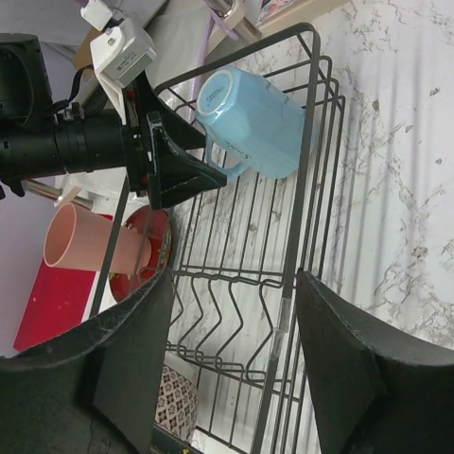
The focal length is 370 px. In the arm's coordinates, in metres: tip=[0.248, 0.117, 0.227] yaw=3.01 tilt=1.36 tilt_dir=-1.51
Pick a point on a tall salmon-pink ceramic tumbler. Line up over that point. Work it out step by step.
Tall salmon-pink ceramic tumbler: at (79, 232)
Spot straight below the gripper: (409, 334)
Error right in the image ≈ -0.330 m
Error up in the image ≈ 0.143 m
Image right, in the arm's axes = (cos(yaw), sin(yaw)) = (cos(3.01), sin(3.01)) = (-0.991, 0.131)
Image up, in the arm's axes = (-sin(yaw), cos(yaw)) = (-0.131, -0.991)
Move = error right × image right + error up × image up = -0.330 × (-0.991, 0.131) + 0.143 × (-0.131, -0.991) = (0.308, -0.185) m
Target = tip + move = (0.248, 0.117) + (0.308, -0.185) = (0.556, -0.068) m
Distance to move = √(0.308² + (-0.185)²) = 0.359 m
Lined up before the move (within 0.02 m)? 0.359 ≥ 0.02, so no
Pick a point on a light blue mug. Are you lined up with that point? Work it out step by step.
Light blue mug: at (245, 115)
Spot straight below the gripper: (409, 334)
Error right in the image ≈ -0.067 m
Error up in the image ≈ 0.182 m
Image right, in the arm's axes = (cos(yaw), sin(yaw)) = (cos(3.01), sin(3.01)) = (-0.991, 0.131)
Image up, in the arm's axes = (-sin(yaw), cos(yaw)) = (-0.131, -0.991)
Move = error right × image right + error up × image up = -0.067 × (-0.991, 0.131) + 0.182 × (-0.131, -0.991) = (0.043, -0.189) m
Target = tip + move = (0.248, 0.117) + (0.043, -0.189) = (0.291, -0.072) m
Distance to move = √(0.043² + (-0.189)²) = 0.194 m
Lined up (within 0.02 m)? 0.194 ≥ 0.02, so no
